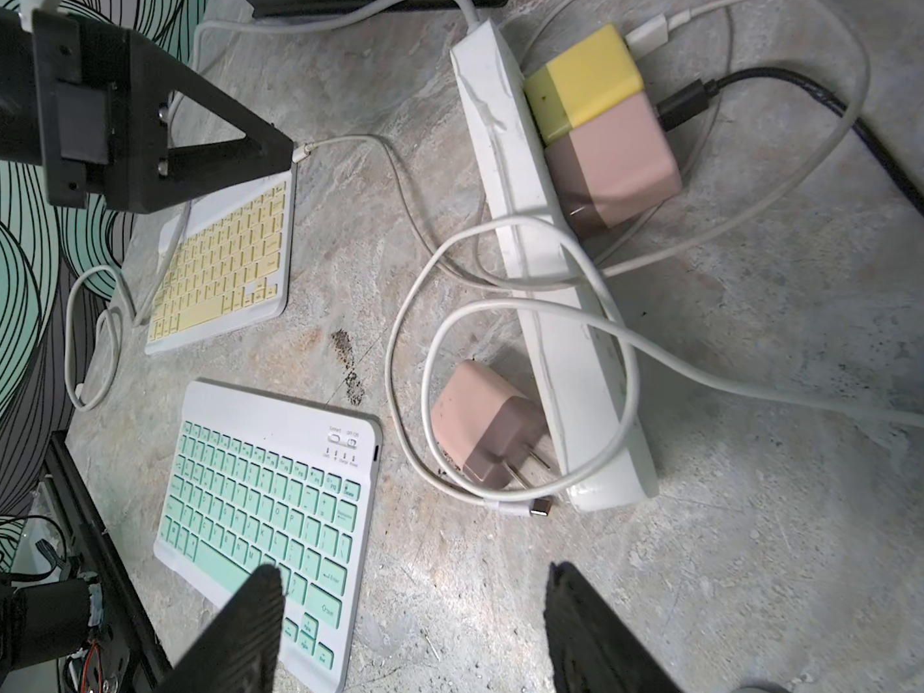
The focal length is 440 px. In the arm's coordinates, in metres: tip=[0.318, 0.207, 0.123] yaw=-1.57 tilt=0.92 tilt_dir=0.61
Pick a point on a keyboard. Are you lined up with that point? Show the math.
Keyboard: at (273, 465)
Where the gripper would land if lowered vertically: (578, 523)
Error right in the image ~ -0.214 m
Error up in the image ~ 0.019 m
Image right, in the arm's axes = (cos(yaw), sin(yaw)) = (cos(-1.57), sin(-1.57)) = (0.001, -1.000)
Image up, in the arm's axes = (-sin(yaw), cos(yaw)) = (1.000, 0.001)
Move = error right * image right + error up * image up = -0.214 * (0.001, -1.000) + 0.019 * (1.000, 0.001) = (0.019, 0.214) m
Target = tip + move = (0.318, 0.207) + (0.019, 0.214) = (0.337, 0.421) m
Distance to move = sqrt(0.019**2 + 0.214**2) = 0.215 m
Lined up (within 0.02 m)? 0.215 >= 0.02, so no
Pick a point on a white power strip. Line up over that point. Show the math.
White power strip: at (577, 367)
Where the gripper would land if lowered vertically: (578, 523)
Error right in the image ~ 0.017 m
Error up in the image ~ 0.056 m
Image right, in the arm's axes = (cos(yaw), sin(yaw)) = (cos(-1.57), sin(-1.57)) = (0.001, -1.000)
Image up, in the arm's axes = (-sin(yaw), cos(yaw)) = (1.000, 0.001)
Move = error right * image right + error up * image up = 0.017 * (0.001, -1.000) + 0.056 * (1.000, 0.001) = (0.056, -0.017) m
Target = tip + move = (0.318, 0.207) + (0.056, -0.017) = (0.374, 0.190) m
Distance to move = sqrt(0.056**2 + (-0.017)**2) = 0.059 m
Lined up before the move (within 0.02 m)? 0.059 >= 0.02, so no
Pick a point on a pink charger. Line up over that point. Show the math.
Pink charger: at (612, 161)
Where the gripper would land if lowered vertically: (578, 523)
Error right in the image ~ 0.033 m
Error up in the image ~ 0.139 m
Image right, in the arm's axes = (cos(yaw), sin(yaw)) = (cos(-1.57), sin(-1.57)) = (0.001, -1.000)
Image up, in the arm's axes = (-sin(yaw), cos(yaw)) = (1.000, 0.001)
Move = error right * image right + error up * image up = 0.033 * (0.001, -1.000) + 0.139 * (1.000, 0.001) = (0.139, -0.033) m
Target = tip + move = (0.318, 0.207) + (0.139, -0.033) = (0.457, 0.174) m
Distance to move = sqrt(0.139**2 + (-0.033)**2) = 0.143 m
Lined up before the move (within 0.02 m)? 0.143 >= 0.02, so no
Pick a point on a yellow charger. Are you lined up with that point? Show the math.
Yellow charger: at (590, 77)
Where the gripper would land if lowered vertically: (578, 523)
Error right in the image ~ 0.028 m
Error up in the image ~ 0.181 m
Image right, in the arm's axes = (cos(yaw), sin(yaw)) = (cos(-1.57), sin(-1.57)) = (0.001, -1.000)
Image up, in the arm's axes = (-sin(yaw), cos(yaw)) = (1.000, 0.001)
Move = error right * image right + error up * image up = 0.028 * (0.001, -1.000) + 0.181 * (1.000, 0.001) = (0.181, -0.028) m
Target = tip + move = (0.318, 0.207) + (0.181, -0.028) = (0.499, 0.179) m
Distance to move = sqrt(0.181**2 + (-0.028)**2) = 0.183 m
Lined up (within 0.02 m)? 0.183 >= 0.02, so no
